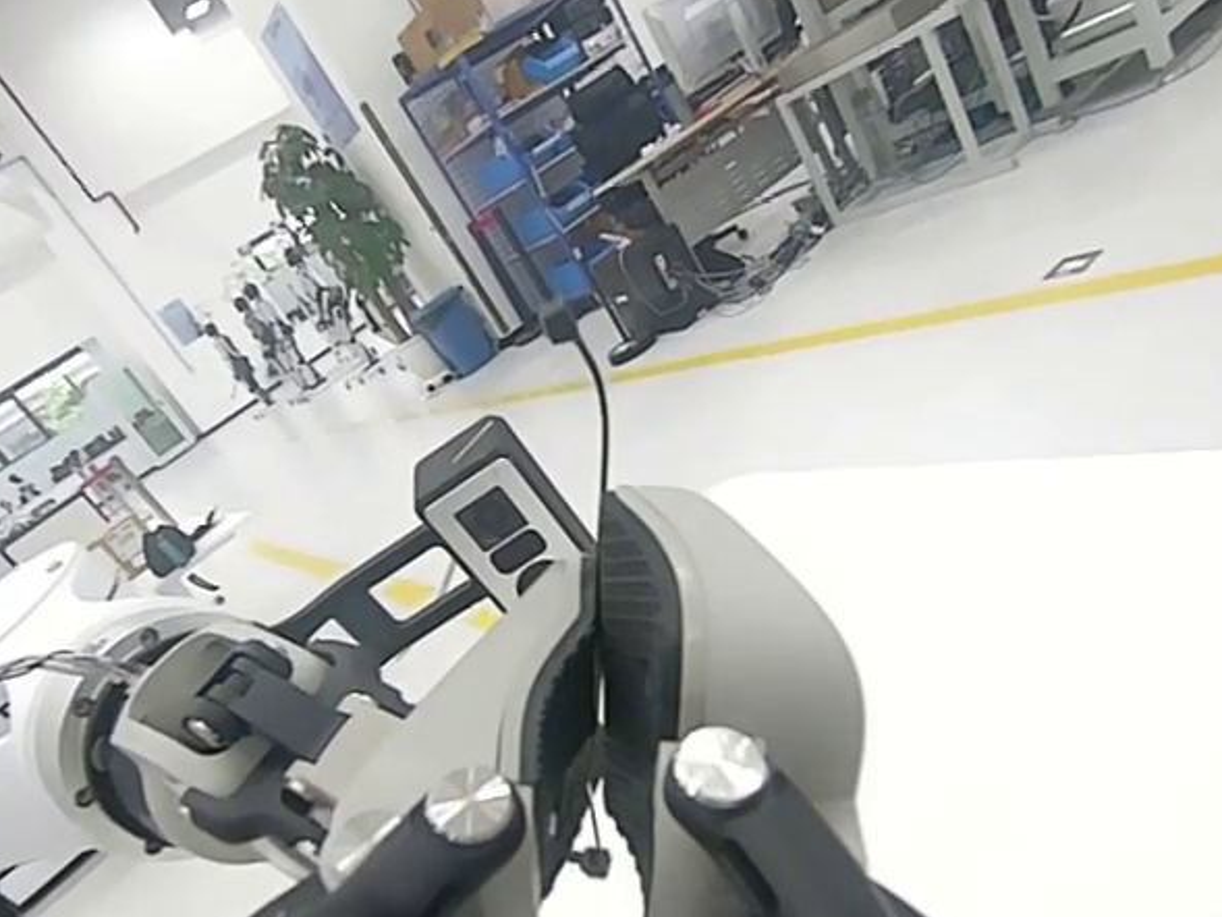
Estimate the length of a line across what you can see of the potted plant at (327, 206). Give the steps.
Actual size ≈ 127.1 cm
Opposite edges: (266, 142), (416, 300)
Size in pixels = √((416 − 266)² + (300 − 142)²) = 218 px
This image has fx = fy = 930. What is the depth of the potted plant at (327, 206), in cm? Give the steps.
Depth = focal length × actual size / size in pixels = 930 × 127.1 / 218 = 542.2 cm
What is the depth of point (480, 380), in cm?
510.4
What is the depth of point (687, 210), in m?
4.098
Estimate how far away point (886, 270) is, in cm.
327.2
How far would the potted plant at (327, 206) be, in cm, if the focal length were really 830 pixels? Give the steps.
Depth = focal length × actual size / size in pixels = 830 × 127.1 / 218 = 483.9 cm
